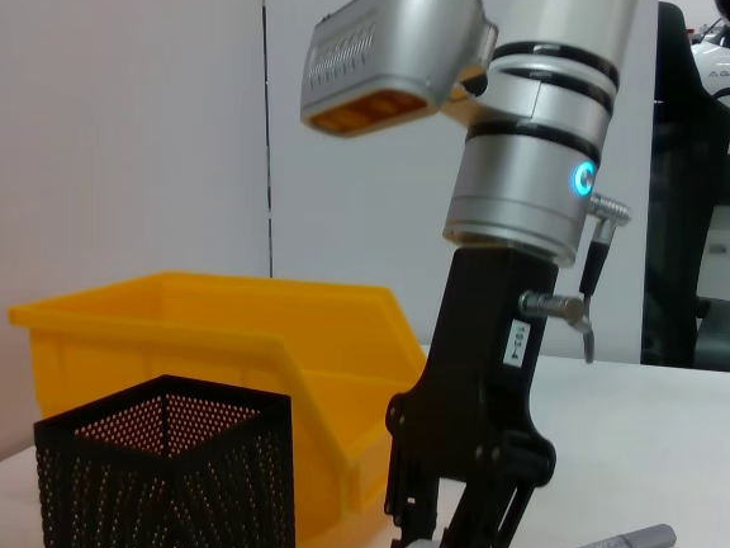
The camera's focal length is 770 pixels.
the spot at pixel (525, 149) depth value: 27.9 centimetres
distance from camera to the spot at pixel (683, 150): 147.6 centimetres
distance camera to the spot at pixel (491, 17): 76.0 centimetres
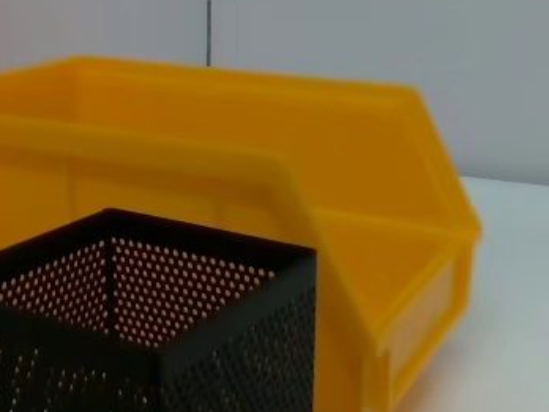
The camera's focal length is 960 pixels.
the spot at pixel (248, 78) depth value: 44.6 centimetres
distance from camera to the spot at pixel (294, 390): 24.8 centimetres
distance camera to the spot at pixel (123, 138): 32.9 centimetres
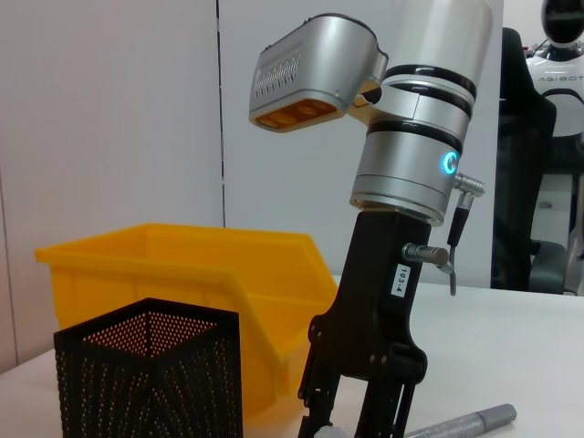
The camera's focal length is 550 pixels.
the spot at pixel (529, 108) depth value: 143.2 centimetres
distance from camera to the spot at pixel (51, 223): 56.2 centimetres
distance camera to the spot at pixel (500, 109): 150.6 centimetres
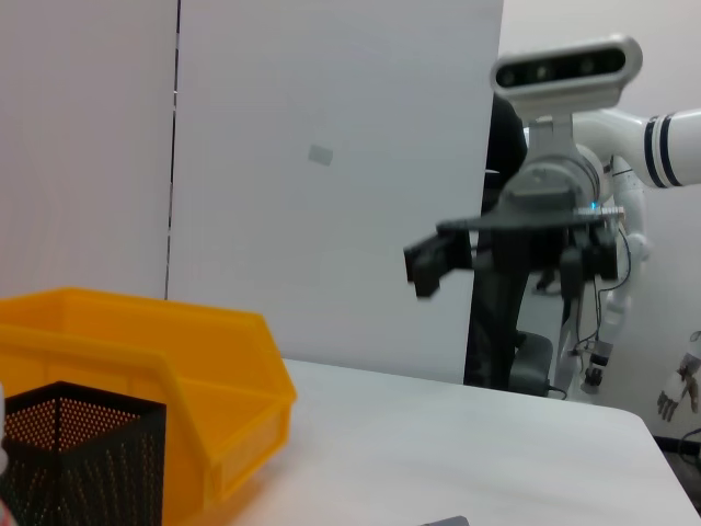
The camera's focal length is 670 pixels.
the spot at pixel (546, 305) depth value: 245.0 centimetres
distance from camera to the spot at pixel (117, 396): 34.9 centimetres
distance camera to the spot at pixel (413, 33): 78.6 centimetres
